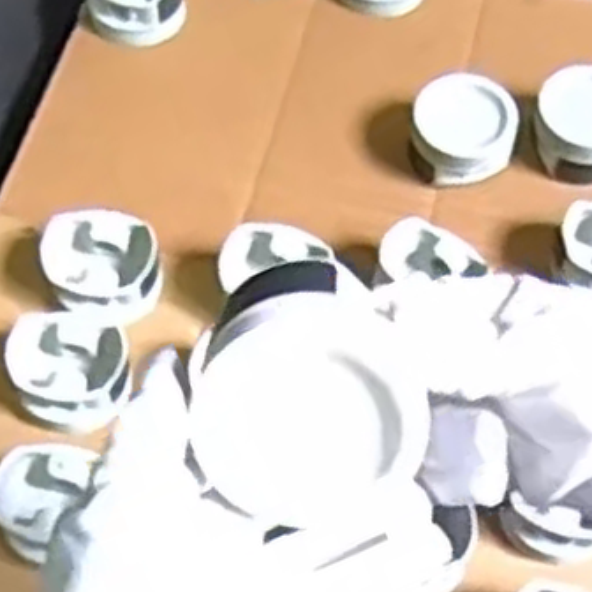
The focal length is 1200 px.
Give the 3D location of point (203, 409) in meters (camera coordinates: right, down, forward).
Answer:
(-0.030, 0.037, 0.385)

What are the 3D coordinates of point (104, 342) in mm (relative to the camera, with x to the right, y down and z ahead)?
(-126, 31, 793)

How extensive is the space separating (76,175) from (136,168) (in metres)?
0.045

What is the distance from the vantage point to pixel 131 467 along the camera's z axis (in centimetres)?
35.7

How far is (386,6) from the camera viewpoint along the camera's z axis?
96.8cm

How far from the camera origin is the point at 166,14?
935 mm

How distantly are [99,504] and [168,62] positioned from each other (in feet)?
2.192

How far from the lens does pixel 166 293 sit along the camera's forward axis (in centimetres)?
84.1

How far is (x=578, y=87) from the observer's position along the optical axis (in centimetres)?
88.5

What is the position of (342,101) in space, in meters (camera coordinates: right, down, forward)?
(0.037, -0.152, 0.944)

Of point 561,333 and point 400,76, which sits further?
point 400,76

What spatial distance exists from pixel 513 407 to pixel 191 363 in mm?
112

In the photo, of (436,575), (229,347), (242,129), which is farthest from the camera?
(242,129)

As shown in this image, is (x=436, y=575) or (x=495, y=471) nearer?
(x=495, y=471)

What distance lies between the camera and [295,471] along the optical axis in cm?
39.0

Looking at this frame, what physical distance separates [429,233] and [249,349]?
1.547 feet

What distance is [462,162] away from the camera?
87.5 cm

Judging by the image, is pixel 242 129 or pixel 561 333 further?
pixel 242 129

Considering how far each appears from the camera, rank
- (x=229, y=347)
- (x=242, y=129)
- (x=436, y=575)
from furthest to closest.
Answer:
1. (x=242, y=129)
2. (x=436, y=575)
3. (x=229, y=347)

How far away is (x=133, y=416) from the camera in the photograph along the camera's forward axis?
37.2cm

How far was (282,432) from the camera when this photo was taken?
1.275 ft

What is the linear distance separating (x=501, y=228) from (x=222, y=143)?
0.720 feet

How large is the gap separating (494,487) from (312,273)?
0.096 meters
